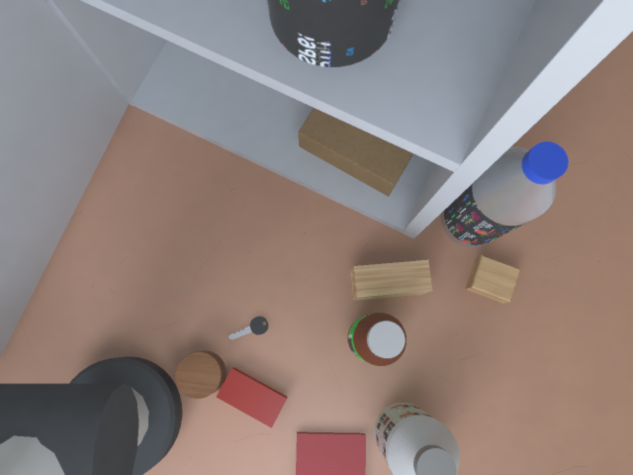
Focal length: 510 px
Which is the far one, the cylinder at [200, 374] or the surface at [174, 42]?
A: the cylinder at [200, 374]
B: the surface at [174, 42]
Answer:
A
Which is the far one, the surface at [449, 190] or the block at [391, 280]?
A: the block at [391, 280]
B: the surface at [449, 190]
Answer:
A
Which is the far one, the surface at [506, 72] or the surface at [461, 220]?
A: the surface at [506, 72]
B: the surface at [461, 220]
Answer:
B
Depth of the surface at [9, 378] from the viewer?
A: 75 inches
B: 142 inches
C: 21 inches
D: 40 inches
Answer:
C
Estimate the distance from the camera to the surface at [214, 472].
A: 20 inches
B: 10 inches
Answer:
A
